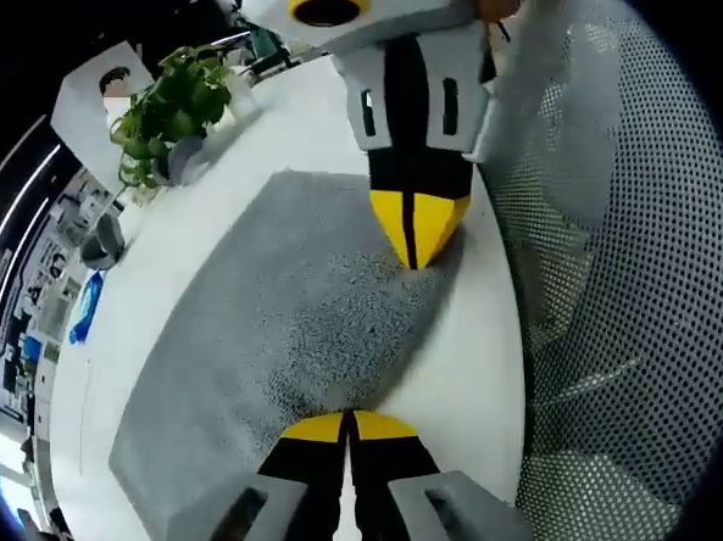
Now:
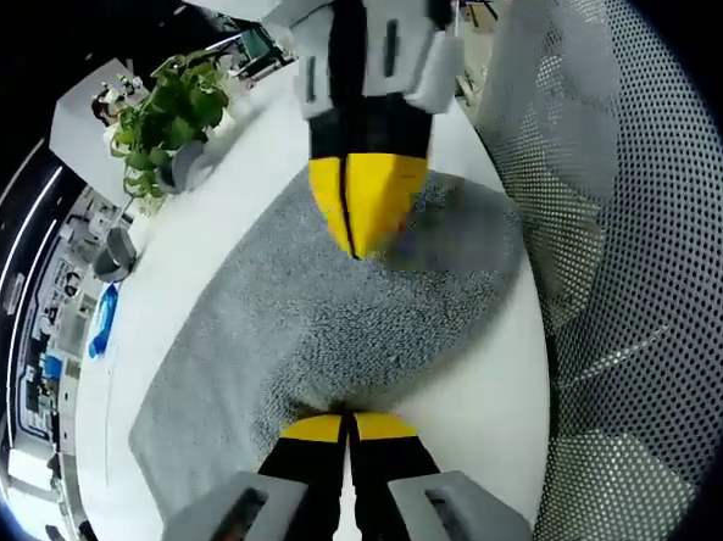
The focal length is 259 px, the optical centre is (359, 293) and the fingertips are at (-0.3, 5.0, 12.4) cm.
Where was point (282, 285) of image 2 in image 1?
[270, 284]
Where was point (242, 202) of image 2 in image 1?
[234, 203]
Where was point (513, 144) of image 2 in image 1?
[508, 167]
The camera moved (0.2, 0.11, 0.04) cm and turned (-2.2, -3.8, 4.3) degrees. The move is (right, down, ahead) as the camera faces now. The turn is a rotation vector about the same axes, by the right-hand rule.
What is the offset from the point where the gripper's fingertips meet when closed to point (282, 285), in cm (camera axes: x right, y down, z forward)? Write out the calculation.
In image 1: (270, 284)
Lens distortion: small
With the camera's turn undone = (270, 284) rotated by (2.2, 3.8, -4.3) degrees = (288, 280)
Parallax in x = 288 − 282 = 6 px, too small to triangulate
Estimated depth ≈ 17.2 cm
Right of the camera ≈ -5.3 cm
Down from the camera ≈ -0.6 cm
Offset = (right, down, depth) − fingertips = (-5.3, -0.6, 17.2) − (-0.3, 5.0, 12.4) = (-5.0, -5.6, 4.8) cm
Would closing now pinch that exact spot? no
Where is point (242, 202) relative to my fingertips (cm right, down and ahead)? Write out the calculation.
In image 1: (234, 203)
Lens distortion: too large to triangulate
Estimated depth ≈ 27.7 cm
Right of the camera ≈ -14.2 cm
Down from the camera ≈ -11.1 cm
Offset = (right, down, depth) − fingertips = (-14.2, -11.1, 27.7) − (-0.3, 5.0, 12.4) = (-13.9, -16.1, 15.3) cm
Would closing now pinch that exact spot? no
